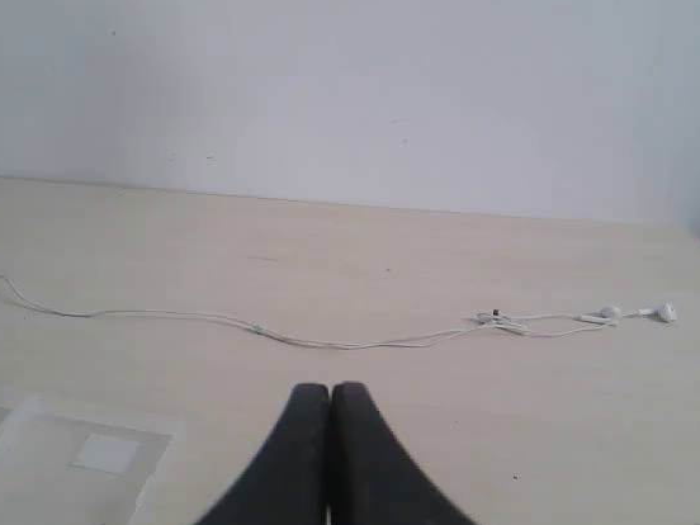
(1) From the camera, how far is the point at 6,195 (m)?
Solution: 0.642 meters
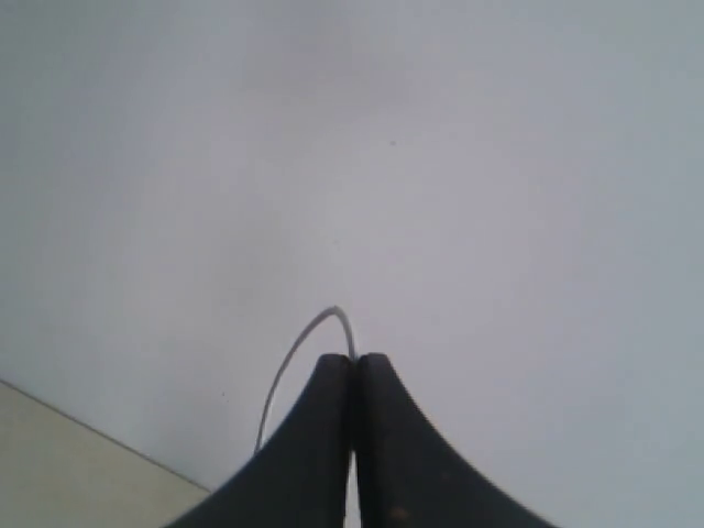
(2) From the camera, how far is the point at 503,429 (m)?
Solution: 0.554 meters
